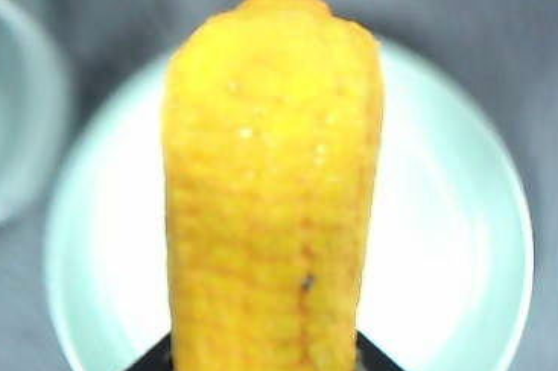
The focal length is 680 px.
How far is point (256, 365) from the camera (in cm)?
9.7
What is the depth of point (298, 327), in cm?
9.6
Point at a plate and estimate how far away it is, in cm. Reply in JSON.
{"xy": [446, 289], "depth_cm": 30.8}
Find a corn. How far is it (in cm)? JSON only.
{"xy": [274, 91], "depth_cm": 9.2}
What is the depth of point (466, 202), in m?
0.299
